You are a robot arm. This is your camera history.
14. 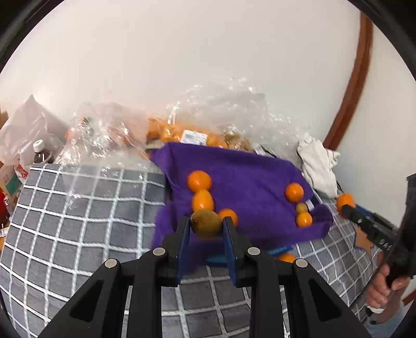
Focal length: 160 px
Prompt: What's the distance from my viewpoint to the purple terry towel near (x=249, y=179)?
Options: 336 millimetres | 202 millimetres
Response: 336 millimetres

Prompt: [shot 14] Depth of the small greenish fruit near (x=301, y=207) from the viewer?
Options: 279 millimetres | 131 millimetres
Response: 279 millimetres

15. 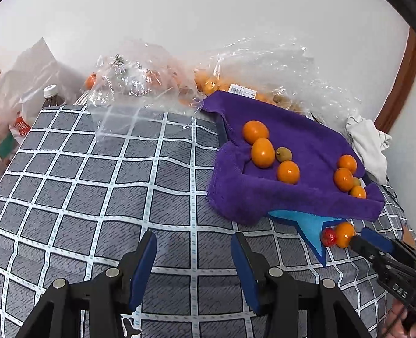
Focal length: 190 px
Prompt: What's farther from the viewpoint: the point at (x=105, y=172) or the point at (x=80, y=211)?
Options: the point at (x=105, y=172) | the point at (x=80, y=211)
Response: the point at (x=105, y=172)

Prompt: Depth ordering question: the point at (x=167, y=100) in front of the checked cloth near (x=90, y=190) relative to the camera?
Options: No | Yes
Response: No

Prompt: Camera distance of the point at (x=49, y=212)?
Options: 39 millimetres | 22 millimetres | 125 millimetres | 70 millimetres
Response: 125 millimetres

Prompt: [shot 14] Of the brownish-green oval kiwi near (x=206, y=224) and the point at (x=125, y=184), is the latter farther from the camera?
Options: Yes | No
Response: Yes

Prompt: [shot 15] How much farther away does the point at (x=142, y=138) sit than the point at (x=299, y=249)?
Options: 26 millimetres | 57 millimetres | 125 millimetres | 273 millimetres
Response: 57 millimetres

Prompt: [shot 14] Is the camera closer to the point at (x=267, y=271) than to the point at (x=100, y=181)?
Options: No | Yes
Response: Yes

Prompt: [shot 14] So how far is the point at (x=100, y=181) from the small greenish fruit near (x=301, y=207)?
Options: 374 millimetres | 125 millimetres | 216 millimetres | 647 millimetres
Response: 374 millimetres

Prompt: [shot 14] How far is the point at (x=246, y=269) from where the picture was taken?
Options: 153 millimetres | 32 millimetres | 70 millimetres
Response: 70 millimetres

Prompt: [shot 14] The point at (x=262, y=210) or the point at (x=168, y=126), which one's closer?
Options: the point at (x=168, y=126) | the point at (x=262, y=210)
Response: the point at (x=262, y=210)

